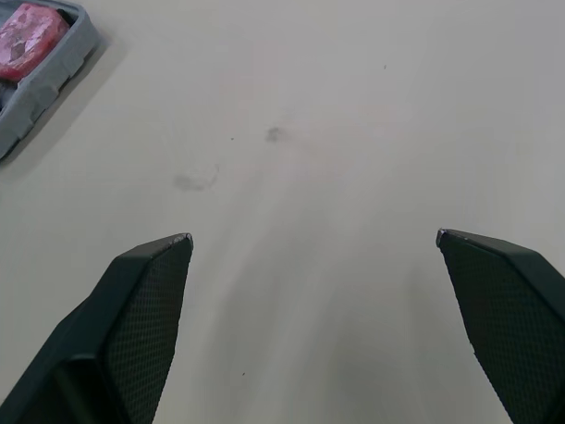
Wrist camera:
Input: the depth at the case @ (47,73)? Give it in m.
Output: 0.218 meters
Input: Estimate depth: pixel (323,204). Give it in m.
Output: 0.161 meters
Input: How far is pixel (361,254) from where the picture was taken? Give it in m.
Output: 0.146 meters
